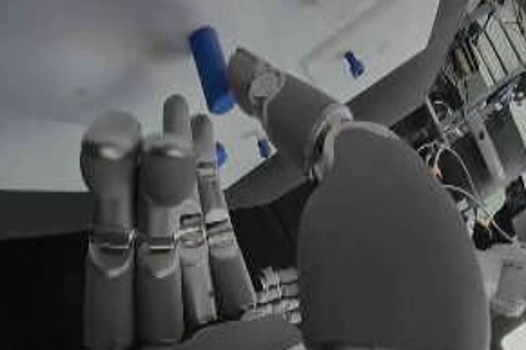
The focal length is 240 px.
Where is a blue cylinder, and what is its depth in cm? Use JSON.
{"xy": [205, 49], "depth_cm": 12.0}
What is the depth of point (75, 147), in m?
0.161
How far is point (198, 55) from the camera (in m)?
0.121
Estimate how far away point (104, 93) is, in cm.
13.8
